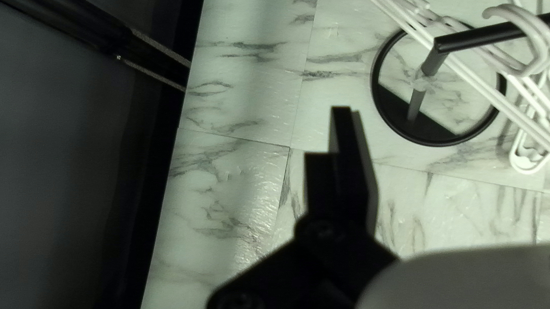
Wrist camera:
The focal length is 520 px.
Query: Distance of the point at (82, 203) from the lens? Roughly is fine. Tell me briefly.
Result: 743 mm, roughly.
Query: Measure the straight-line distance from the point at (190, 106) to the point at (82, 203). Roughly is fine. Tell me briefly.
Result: About 198 mm apart.
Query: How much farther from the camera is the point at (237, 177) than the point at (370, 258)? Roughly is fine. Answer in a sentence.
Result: The point at (237, 177) sits 606 mm further back.
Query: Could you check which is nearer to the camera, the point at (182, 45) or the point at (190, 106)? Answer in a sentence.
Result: The nearer one is the point at (190, 106).
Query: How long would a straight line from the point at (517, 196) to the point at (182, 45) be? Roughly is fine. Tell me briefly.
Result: 549 mm or so.
